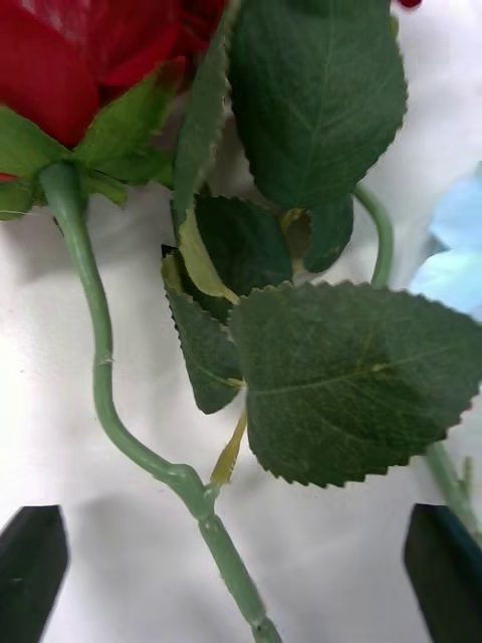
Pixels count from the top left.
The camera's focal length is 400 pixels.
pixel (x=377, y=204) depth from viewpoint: 13.1 cm.
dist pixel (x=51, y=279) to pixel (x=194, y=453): 7.1 cm.
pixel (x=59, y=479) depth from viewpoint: 11.8 cm.
